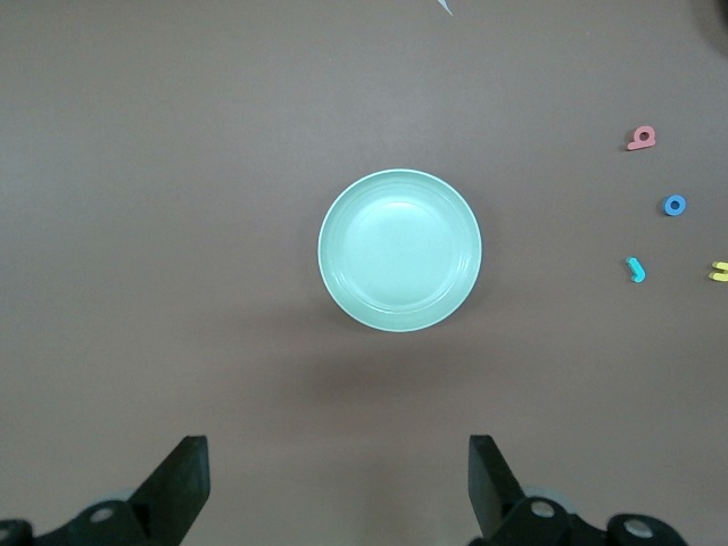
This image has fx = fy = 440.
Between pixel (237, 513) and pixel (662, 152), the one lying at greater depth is pixel (237, 513).
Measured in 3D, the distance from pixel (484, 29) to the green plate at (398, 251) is 0.279 m.
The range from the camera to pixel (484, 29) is 0.512 m.
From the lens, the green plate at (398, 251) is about 0.552 m away.
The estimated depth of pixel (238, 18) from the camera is 0.515 m.
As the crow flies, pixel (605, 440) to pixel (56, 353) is 0.754 m.
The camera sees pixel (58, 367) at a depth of 0.593 m.
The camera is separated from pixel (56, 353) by 0.590 m.
